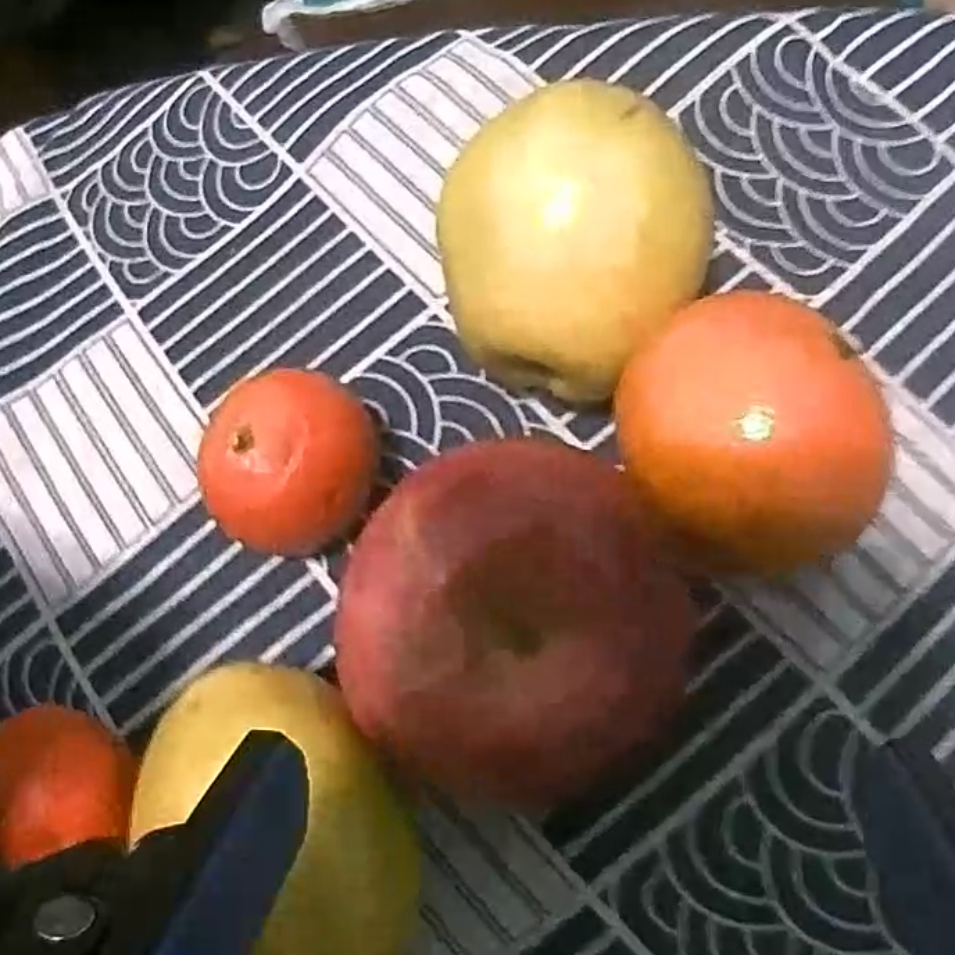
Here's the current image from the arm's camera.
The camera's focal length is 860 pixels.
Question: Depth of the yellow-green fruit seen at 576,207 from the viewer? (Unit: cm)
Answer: 17.8 centimetres

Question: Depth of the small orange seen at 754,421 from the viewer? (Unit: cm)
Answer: 16.2 centimetres

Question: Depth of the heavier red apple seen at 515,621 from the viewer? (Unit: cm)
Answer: 14.7 centimetres

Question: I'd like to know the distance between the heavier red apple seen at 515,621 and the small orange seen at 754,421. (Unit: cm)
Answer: 5.9 centimetres

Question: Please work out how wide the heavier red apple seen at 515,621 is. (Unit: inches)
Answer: 2.6 inches

